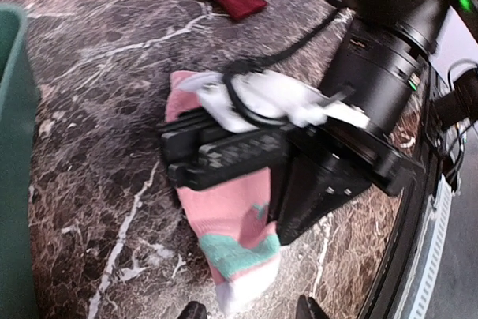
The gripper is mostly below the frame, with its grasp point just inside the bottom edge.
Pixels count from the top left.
Euclidean distance to the sock seen at <226, 214> from fingertips - 4.2 inches
